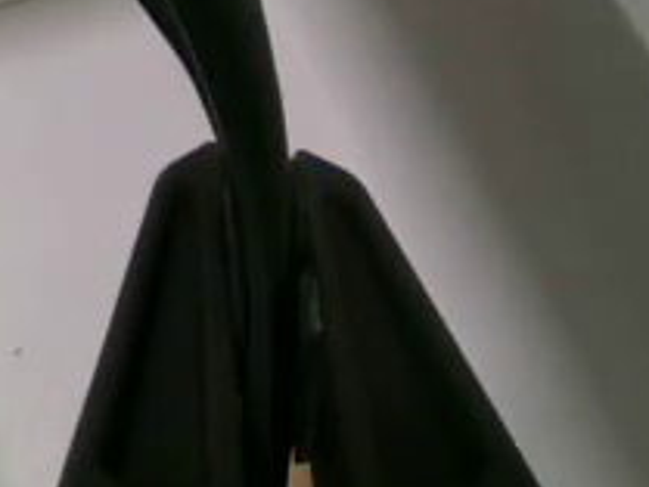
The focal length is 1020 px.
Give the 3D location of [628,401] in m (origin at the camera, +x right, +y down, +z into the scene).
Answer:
(0.091, 0.049, 0.328)

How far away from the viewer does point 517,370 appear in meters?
0.326

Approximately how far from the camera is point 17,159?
1.058ft

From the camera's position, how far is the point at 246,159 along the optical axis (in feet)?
0.335

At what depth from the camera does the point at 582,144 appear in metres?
0.357

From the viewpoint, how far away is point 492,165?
34.9cm

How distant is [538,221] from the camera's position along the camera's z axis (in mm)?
345

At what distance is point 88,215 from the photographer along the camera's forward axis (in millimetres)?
320

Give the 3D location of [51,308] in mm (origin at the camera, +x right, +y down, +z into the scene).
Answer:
(-86, 21, 309)

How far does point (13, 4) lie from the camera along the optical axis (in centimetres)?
33.8

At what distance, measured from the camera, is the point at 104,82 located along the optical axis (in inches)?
13.21

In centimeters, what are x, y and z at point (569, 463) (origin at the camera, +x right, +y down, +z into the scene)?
(7.1, 6.6, 31.8)
